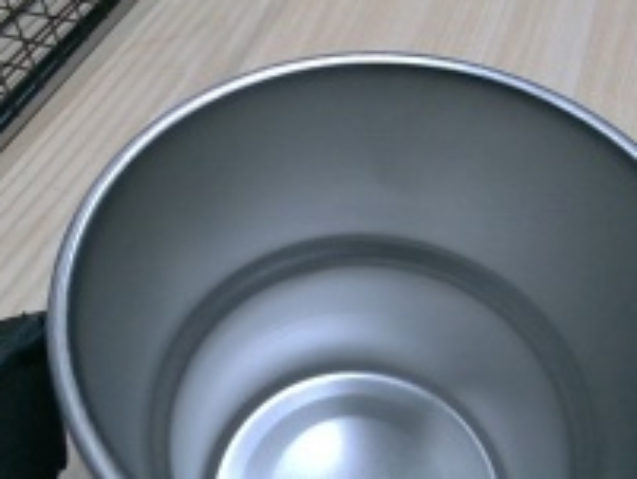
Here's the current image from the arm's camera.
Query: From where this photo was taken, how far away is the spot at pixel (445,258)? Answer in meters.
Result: About 0.113 meters.
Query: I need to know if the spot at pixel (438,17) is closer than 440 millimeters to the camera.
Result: yes
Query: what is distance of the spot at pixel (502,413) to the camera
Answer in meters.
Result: The camera is 0.116 meters from the spot at pixel (502,413).
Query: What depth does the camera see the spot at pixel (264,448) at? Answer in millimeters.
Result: That's 125 millimeters.
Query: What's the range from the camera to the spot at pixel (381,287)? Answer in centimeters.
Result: Its depth is about 11.9 centimeters.
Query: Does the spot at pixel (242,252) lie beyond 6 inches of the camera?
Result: no
